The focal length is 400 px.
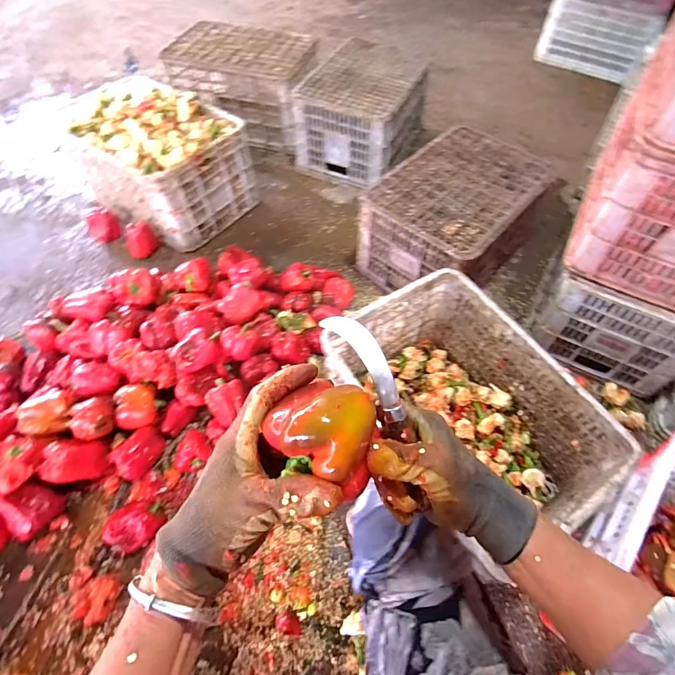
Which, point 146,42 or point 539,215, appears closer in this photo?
point 539,215

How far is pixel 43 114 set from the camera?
5.543 ft

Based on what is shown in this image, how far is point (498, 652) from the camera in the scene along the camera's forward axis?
0.367 meters

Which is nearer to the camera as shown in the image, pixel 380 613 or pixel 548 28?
pixel 380 613

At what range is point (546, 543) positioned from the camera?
297mm

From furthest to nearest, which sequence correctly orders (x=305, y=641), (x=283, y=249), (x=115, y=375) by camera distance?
(x=283, y=249)
(x=115, y=375)
(x=305, y=641)

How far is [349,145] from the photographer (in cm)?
134.3

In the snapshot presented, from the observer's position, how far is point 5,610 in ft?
2.484

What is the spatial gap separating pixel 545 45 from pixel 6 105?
247.4cm

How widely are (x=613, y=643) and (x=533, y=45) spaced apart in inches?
103.41

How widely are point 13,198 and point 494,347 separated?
5.174 feet

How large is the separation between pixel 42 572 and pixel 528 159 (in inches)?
58.69

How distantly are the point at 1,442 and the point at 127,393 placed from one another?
22.9cm

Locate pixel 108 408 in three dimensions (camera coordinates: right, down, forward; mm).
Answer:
(-470, 148, 879)

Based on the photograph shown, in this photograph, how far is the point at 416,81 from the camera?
1.369m

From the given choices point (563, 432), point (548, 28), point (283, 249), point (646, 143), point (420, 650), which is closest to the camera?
point (420, 650)

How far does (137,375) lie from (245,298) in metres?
0.288

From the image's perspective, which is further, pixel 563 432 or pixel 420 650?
pixel 563 432

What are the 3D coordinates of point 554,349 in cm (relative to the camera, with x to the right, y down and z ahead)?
(56.8, 3.2, 100.0)

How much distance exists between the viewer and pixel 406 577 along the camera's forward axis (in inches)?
15.03

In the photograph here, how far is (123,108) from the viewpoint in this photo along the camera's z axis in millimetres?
1218

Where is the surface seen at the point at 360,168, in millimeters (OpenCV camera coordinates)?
(86, -583, 1394)

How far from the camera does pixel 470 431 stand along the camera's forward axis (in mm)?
852
